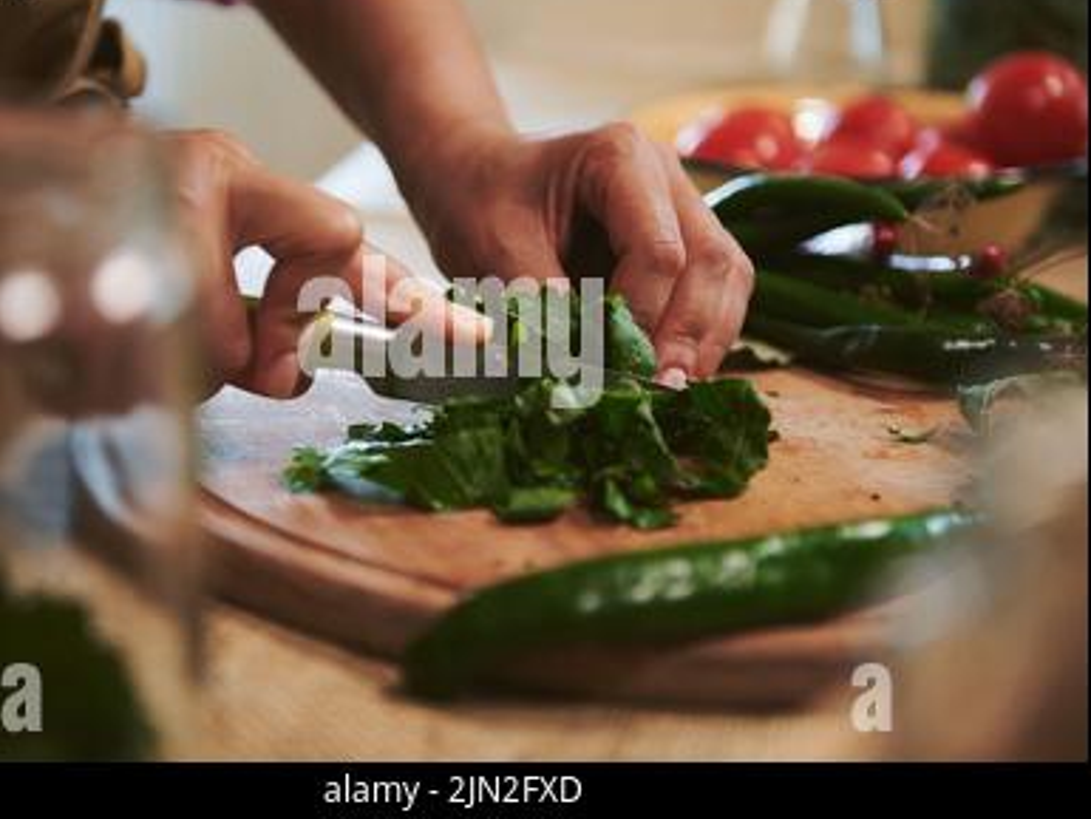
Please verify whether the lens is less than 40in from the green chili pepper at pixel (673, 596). yep
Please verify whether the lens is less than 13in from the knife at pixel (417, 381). nope
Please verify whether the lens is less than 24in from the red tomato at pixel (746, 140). nope
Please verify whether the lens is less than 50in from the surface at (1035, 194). yep
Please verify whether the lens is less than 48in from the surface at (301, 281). yep
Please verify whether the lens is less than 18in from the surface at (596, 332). nope
